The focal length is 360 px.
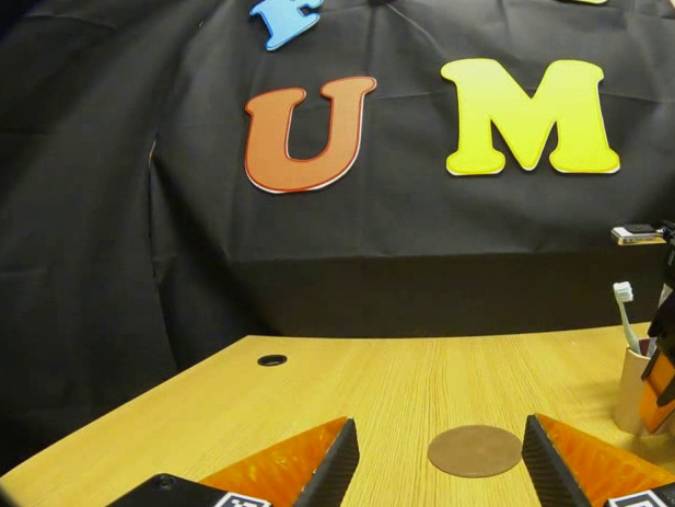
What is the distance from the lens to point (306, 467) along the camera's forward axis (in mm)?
104

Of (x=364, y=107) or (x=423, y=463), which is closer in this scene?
(x=423, y=463)

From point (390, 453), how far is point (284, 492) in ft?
0.724

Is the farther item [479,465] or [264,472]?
[479,465]

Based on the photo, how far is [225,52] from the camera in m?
0.718

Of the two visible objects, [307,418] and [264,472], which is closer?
[264,472]

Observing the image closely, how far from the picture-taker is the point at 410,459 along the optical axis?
249mm

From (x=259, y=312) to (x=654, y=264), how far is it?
0.810m

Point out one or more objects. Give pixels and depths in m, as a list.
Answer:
- coaster (474, 450): 0.244 m

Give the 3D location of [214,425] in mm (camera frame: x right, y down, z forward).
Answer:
(-154, 207, 335)

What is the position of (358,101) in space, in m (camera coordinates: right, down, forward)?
(0.021, -0.353, 0.661)

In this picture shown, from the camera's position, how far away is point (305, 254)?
66.4cm

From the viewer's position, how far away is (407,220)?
61.7 cm

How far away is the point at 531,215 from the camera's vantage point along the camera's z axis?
1.784 ft

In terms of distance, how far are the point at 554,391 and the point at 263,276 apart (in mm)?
561

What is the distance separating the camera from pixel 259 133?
70.3 cm

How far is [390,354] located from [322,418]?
0.751 ft

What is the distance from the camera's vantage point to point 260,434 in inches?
12.44
